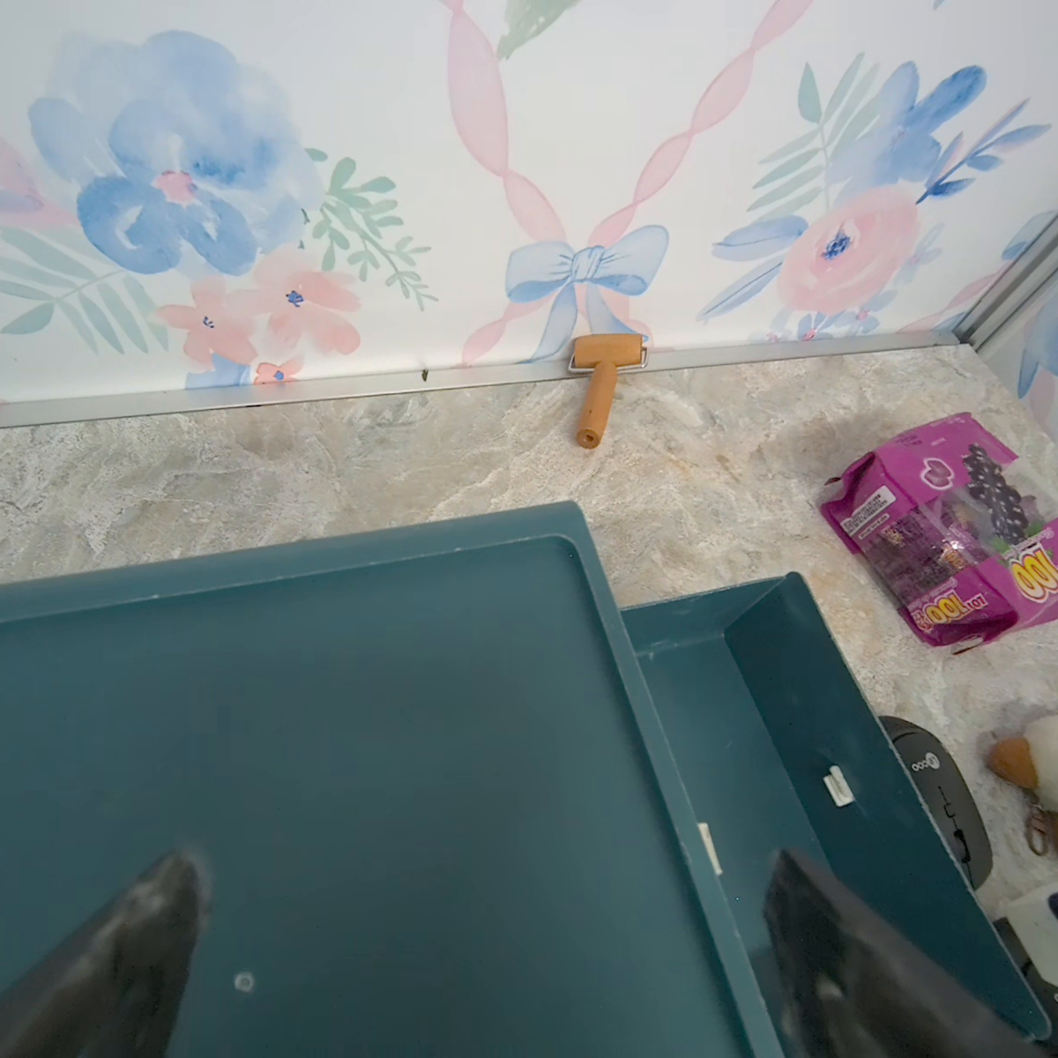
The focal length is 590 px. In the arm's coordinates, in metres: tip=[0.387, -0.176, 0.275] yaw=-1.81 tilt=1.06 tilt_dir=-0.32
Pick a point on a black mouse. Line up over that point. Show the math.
Black mouse: at (931, 765)
Where the gripper would land: (463, 896)
Error right in the picture ~ 0.306 m
Error up in the picture ~ 0.081 m
Picture right, in the arm's axes = (cos(yaw), sin(yaw)) = (cos(-1.81), sin(-1.81)) = (-0.237, -0.972)
Picture up, in the arm's axes = (-sin(yaw), cos(yaw)) = (0.972, -0.237)
Move = error right * picture right + error up * picture up = 0.306 * (-0.237, -0.972) + 0.081 * (0.972, -0.237) = (0.006, -0.317) m
Target = tip + move = (0.387, -0.176) + (0.006, -0.317) = (0.393, -0.493) m
Distance to move = sqrt(0.006**2 + (-0.317)**2) = 0.317 m
Already lined up (within 0.02 m)? 0.317 >= 0.02, so no
